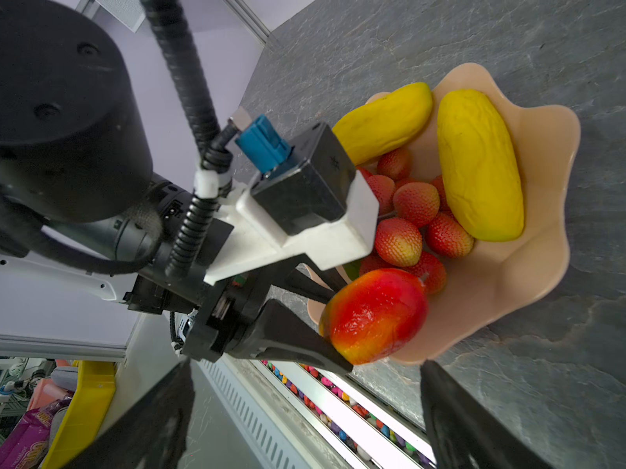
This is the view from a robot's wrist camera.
If x runs from the photo's left edge rightward, is the mango-like fruit at (373, 316)'s x minus the yellow fruit at (475, 147)'s x positive?
1. yes 2. no
2. no
Rotate the picture 270 degrees clockwise. Does the yellow fruit at (475, 147) end up above or below the mango-like fruit at (373, 316)?
1. below 2. above
2. above
A scanner reads this picture one horizontal line at a time, beginning with the top line. Which of the yellow fruit at (475, 147) or the mango-like fruit at (373, 316) does it reach first?
1. the mango-like fruit 2. the yellow fruit
2. the yellow fruit
Suppose the image is mirrored top-to-bottom; is the yellow fruit at (475, 147) then positioned lower in it than the mango-like fruit at (373, 316)?
1. yes 2. no
1. yes
